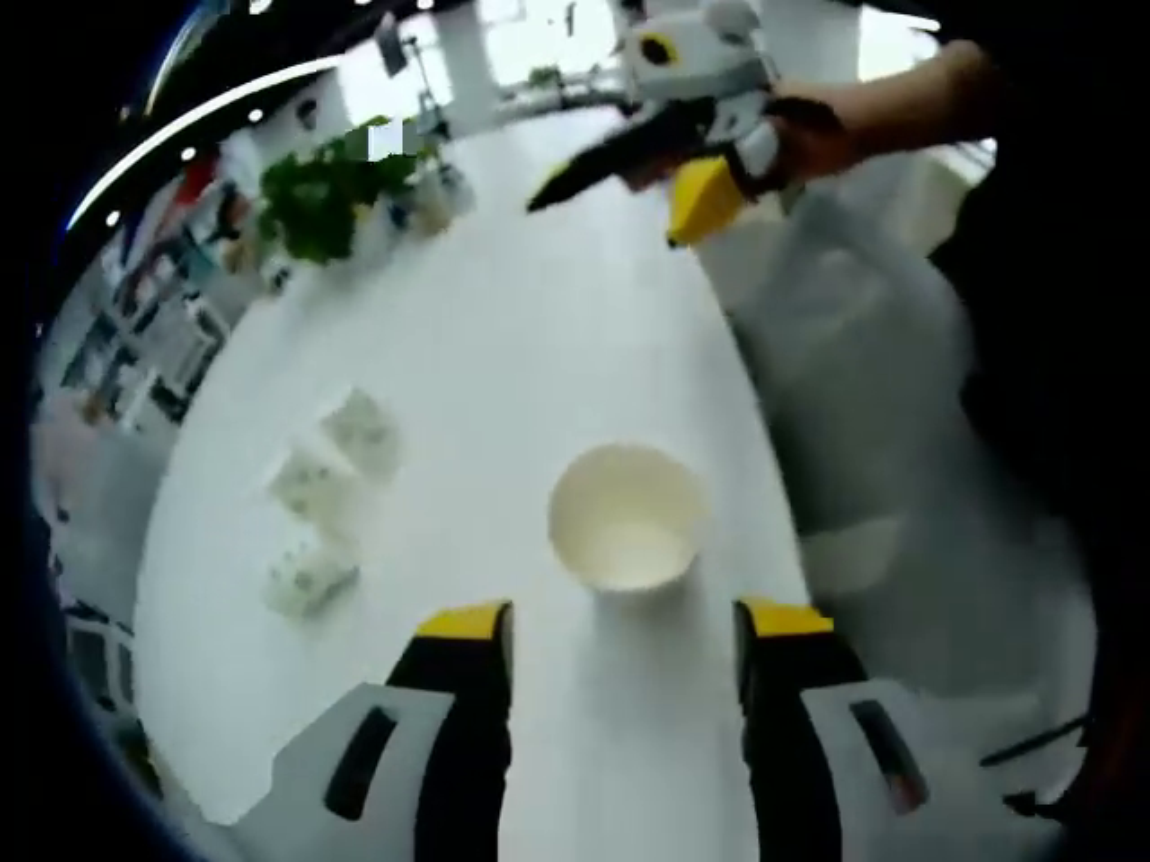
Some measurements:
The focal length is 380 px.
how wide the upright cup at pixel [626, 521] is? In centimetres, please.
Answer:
6.8
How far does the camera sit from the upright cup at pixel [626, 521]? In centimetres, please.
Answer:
16.0
